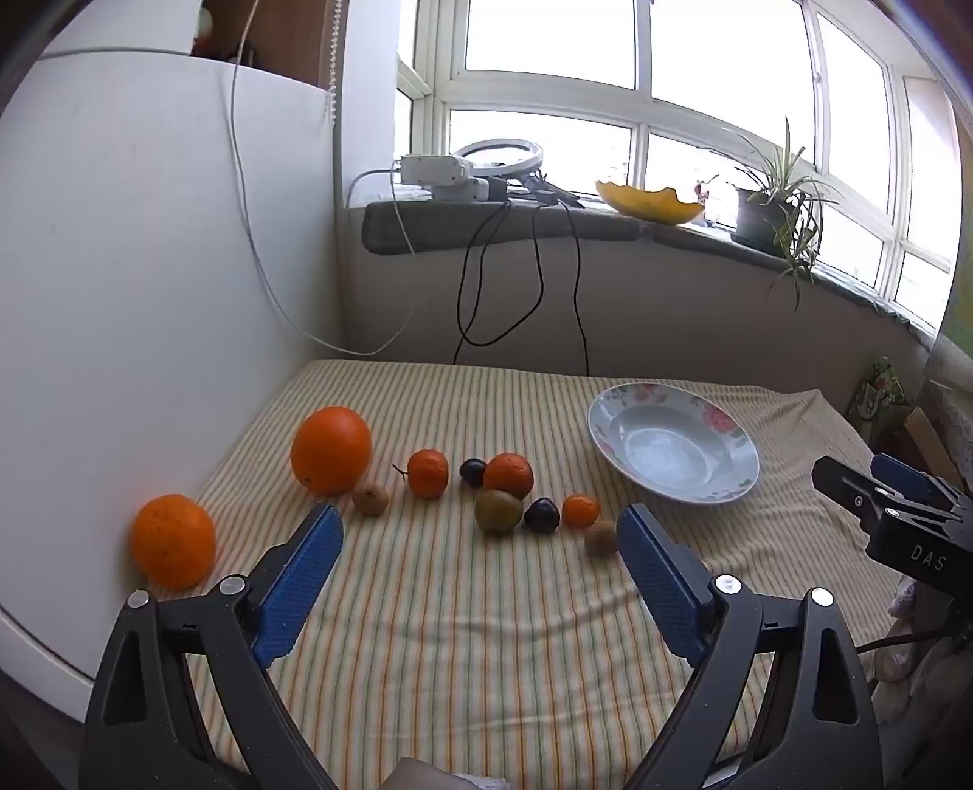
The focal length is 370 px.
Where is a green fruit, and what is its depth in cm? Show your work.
Pixel: (497, 511)
Edges: (474, 509), (521, 517)
Apparent size = √((521 − 474)² + (517 − 509)²) = 48 px
Actual size ≈ 3.3 cm
Distance from the camera = focal length × actual size ÷ apparent size = 370 × 3.3 ÷ 48 = 25.4 cm
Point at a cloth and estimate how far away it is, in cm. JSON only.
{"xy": [487, 638], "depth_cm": 18.8}
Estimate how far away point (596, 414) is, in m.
0.338
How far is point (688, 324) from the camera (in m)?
0.546
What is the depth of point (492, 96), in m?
0.899
